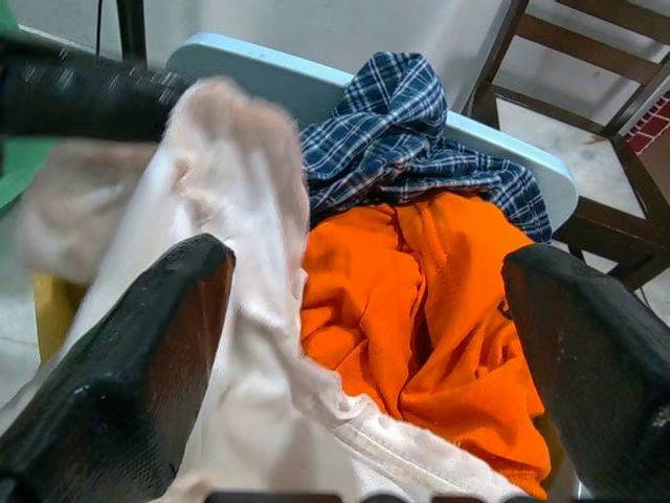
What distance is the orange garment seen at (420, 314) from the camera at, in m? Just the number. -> 0.226
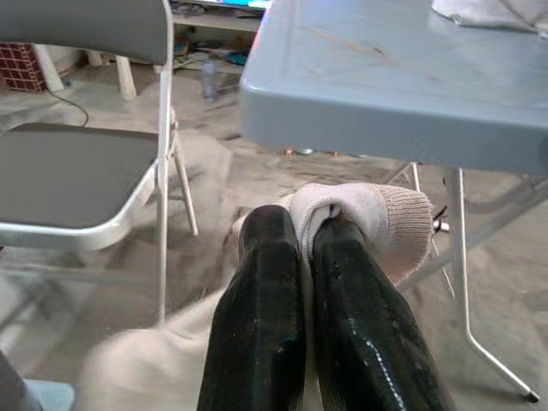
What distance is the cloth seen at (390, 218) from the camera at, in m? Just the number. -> 0.095
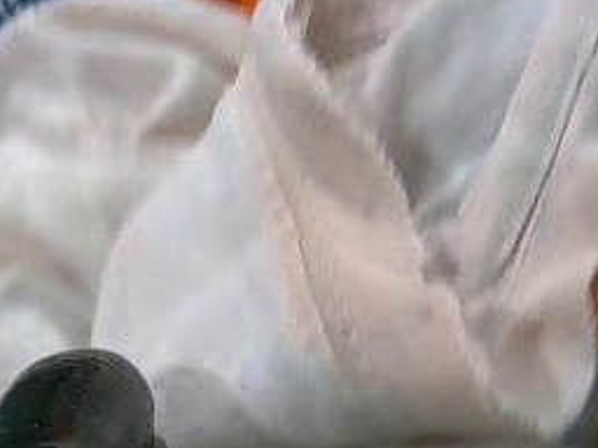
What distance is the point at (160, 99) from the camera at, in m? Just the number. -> 0.175
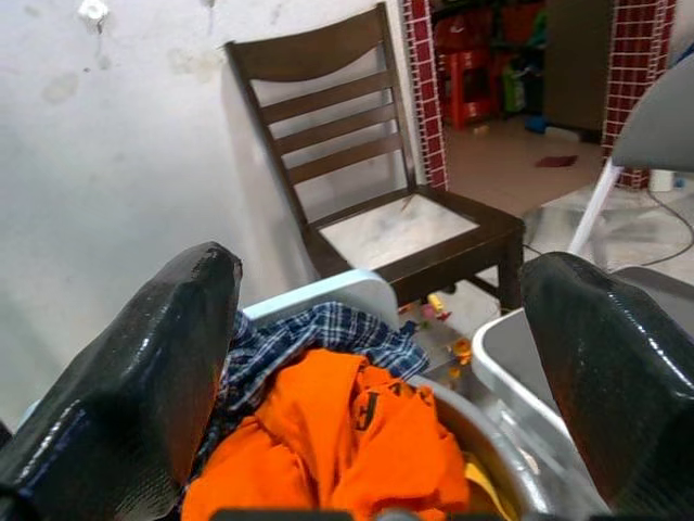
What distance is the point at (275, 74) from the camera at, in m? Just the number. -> 1.001
